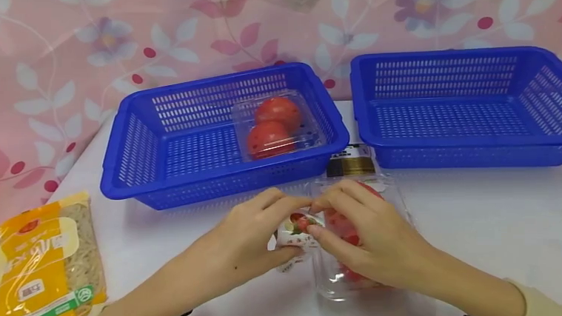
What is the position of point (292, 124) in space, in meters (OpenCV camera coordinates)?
(0.020, -0.062, 0.575)

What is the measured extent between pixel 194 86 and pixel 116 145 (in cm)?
18.8

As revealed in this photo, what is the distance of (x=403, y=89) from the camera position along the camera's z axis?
0.67 metres

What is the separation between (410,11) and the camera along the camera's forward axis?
57.4 cm

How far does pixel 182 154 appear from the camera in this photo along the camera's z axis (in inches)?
25.36

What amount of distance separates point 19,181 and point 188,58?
1.190 feet

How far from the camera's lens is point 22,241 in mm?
511

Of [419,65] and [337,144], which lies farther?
[419,65]

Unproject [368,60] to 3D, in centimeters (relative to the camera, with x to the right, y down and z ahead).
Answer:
(16.3, -20.0, 62.4)

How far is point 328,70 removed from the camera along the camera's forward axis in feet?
2.25

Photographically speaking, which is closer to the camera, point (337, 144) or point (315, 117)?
point (337, 144)

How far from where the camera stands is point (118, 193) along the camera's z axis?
462 mm

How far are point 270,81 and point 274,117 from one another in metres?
0.12

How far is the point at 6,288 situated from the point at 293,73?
543mm

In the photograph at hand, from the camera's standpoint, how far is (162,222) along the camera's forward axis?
554 mm

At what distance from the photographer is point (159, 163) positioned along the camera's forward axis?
62.3 cm

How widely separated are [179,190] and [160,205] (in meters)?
0.06

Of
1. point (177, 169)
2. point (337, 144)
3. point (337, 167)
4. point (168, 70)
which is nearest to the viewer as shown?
point (337, 144)

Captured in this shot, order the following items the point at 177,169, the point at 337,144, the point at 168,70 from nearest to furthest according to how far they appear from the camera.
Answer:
the point at 337,144
the point at 177,169
the point at 168,70

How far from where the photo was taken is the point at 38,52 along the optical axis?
20.46 inches

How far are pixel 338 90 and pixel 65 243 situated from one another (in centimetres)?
54.7

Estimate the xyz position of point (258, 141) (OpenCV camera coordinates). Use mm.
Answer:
(-34, -28, 526)

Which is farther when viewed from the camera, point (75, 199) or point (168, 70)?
point (168, 70)
